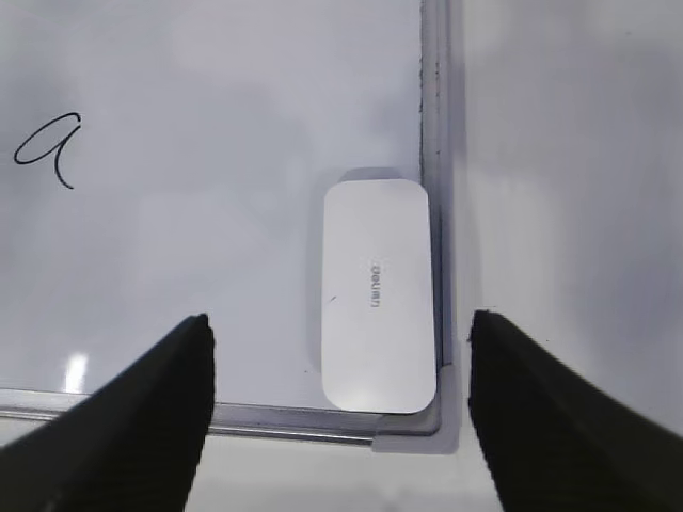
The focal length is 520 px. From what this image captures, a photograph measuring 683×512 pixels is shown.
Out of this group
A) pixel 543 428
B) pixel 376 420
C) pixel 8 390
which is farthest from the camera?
pixel 8 390

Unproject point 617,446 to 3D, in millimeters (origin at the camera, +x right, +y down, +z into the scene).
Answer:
(36, 28, 70)

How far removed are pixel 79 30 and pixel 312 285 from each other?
27.1cm

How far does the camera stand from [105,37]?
39.7 cm

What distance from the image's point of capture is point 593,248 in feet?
1.052

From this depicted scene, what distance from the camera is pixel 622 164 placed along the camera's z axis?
332mm

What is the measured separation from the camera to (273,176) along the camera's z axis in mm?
349

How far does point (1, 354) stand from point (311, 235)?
0.693 feet

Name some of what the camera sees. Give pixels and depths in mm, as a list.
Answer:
- eraser (379,291): 286 mm
- blackboard (212,127): 365 mm

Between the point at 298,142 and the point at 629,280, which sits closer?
the point at 629,280

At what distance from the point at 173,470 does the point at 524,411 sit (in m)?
0.065

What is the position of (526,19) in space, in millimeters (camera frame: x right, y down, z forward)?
(127, -151, 367)

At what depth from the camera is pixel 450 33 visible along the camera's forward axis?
0.371m

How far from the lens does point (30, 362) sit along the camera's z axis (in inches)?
13.09

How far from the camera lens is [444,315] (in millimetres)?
307

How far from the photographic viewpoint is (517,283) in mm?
320

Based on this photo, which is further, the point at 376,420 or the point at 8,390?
the point at 8,390

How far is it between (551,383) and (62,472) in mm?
72
